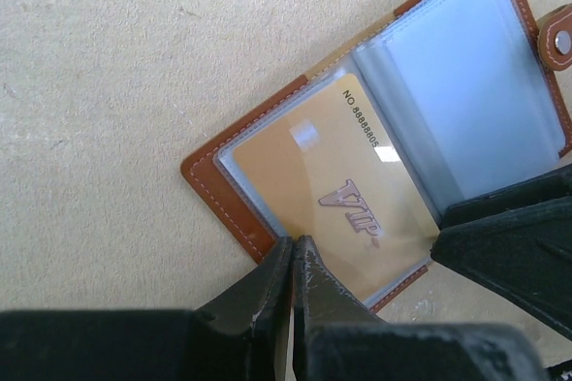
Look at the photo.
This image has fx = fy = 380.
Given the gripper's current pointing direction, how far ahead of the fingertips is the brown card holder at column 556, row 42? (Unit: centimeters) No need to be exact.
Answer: About 6 centimeters, forward only.
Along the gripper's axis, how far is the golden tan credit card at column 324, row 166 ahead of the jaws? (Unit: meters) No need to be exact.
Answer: Approx. 0.02 meters.
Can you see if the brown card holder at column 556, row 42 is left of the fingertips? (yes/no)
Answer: no
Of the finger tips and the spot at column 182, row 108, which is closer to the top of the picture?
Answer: The spot at column 182, row 108 is nearer the top of the picture than the finger tips.
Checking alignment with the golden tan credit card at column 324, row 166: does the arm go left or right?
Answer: Right, as far as I can tell.
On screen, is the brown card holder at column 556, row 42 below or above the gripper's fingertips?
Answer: In the image, the brown card holder at column 556, row 42 is above the gripper's fingertips.
